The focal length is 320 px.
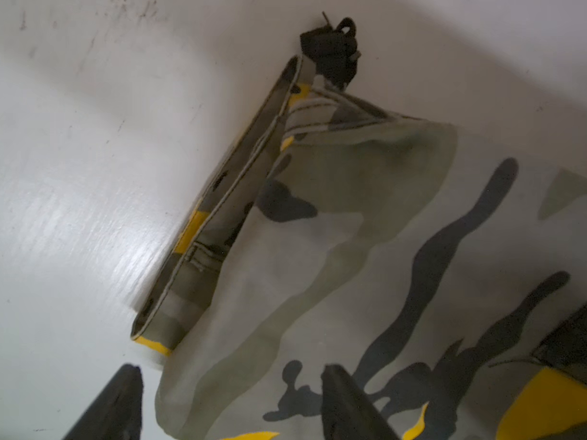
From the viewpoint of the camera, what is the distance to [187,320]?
182 mm

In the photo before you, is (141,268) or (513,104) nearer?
(141,268)

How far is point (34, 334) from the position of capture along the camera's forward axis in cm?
16.4

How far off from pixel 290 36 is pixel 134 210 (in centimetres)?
11.8

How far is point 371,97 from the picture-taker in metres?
0.192

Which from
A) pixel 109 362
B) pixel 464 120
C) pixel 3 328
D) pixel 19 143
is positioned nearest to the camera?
pixel 19 143

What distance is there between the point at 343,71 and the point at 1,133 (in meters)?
0.169

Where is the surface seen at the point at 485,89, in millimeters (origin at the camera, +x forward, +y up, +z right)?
(221, 76, 115)

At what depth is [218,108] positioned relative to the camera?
6.31 inches

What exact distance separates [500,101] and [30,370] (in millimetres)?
328

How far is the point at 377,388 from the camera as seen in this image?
0.236 metres

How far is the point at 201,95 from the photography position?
0.507 ft

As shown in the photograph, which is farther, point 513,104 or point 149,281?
point 513,104

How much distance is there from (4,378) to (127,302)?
8.3cm

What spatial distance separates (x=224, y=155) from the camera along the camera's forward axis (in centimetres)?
17.0

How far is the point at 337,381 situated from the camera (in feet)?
0.297

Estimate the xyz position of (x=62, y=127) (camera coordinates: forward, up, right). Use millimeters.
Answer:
(134, 41, -110)

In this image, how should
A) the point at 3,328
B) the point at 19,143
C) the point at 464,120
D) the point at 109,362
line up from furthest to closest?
the point at 464,120, the point at 109,362, the point at 3,328, the point at 19,143

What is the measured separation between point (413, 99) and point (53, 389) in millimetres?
273

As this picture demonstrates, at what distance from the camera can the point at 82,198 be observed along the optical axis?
0.488 ft

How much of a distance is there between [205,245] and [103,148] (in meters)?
0.071

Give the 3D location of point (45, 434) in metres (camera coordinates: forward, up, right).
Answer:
(0.189, -0.131, -0.160)

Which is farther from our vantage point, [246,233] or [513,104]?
[513,104]
